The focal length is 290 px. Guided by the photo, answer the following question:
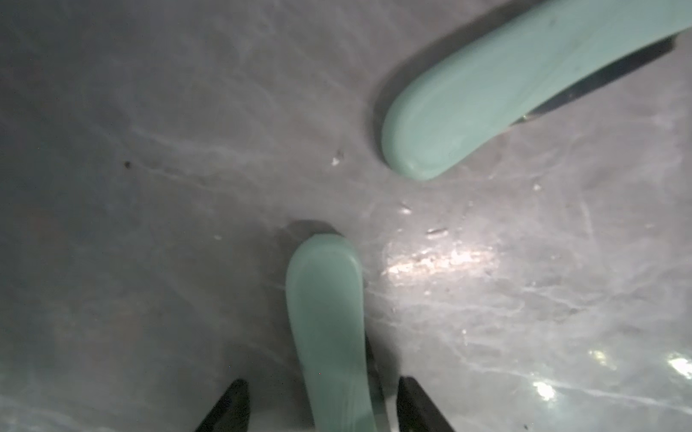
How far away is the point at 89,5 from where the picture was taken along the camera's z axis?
6.6 cm

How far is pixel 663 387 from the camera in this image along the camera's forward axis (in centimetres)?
11.2

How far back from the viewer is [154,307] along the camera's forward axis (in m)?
0.082

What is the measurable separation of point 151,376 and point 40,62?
86mm

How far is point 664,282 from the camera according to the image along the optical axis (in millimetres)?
102

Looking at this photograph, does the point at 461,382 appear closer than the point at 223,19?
No

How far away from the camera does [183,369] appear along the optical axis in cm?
8.7

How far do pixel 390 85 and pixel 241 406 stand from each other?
9.4 cm

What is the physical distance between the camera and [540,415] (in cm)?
10.8

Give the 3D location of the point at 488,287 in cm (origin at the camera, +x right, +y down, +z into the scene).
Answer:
(4.5, 2.2, 9.4)

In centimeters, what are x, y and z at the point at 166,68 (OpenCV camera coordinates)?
(-4.5, -3.4, 7.0)

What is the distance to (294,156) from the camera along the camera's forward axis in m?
0.078

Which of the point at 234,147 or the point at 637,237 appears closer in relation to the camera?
the point at 234,147

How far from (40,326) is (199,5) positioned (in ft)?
0.316

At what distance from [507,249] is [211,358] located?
98 millimetres

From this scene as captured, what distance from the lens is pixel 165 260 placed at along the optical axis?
7.9 centimetres

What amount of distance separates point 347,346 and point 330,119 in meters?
0.061

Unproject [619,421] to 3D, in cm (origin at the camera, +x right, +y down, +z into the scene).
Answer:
(10.4, 7.4, 11.3)

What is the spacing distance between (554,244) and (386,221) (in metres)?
0.055

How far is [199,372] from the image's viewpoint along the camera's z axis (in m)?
0.088

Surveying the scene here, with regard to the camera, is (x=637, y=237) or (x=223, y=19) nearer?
(x=223, y=19)
